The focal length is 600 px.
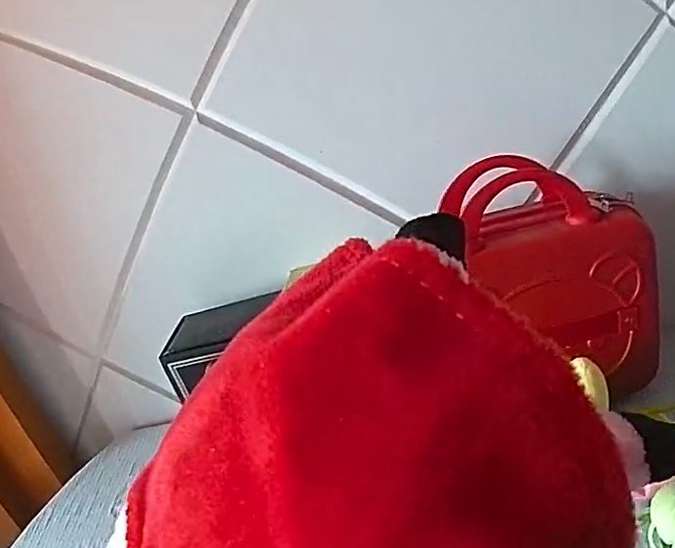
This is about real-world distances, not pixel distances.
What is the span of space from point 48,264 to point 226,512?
0.85 m

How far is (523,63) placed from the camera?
2.155 ft

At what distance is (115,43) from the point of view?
68.5 cm

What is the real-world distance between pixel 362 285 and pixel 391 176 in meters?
0.65

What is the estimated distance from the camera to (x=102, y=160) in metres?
0.75

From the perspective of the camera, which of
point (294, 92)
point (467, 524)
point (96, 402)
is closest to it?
point (467, 524)

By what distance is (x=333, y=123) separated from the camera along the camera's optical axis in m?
0.71

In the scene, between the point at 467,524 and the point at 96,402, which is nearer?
the point at 467,524

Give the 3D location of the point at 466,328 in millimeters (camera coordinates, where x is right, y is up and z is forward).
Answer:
(20, -8, 90)

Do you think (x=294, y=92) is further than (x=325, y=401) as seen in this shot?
Yes

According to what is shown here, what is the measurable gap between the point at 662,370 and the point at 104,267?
2.519ft

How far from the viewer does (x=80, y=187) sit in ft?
2.53

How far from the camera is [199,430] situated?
0.301 feet

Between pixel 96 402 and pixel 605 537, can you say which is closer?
pixel 605 537

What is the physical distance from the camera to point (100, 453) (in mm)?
886

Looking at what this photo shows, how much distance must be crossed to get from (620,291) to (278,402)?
0.58 m

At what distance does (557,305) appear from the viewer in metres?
0.59

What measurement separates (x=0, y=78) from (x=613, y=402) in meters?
0.88

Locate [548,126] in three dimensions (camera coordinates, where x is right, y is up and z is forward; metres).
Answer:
(0.251, 0.186, 0.684)

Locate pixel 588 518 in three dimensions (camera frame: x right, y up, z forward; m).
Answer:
(0.038, -0.035, 0.078)

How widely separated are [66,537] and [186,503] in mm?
785

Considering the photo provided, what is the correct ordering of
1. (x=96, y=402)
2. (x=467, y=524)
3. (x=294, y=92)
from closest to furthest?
(x=467, y=524), (x=294, y=92), (x=96, y=402)

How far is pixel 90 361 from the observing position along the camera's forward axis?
0.89 meters
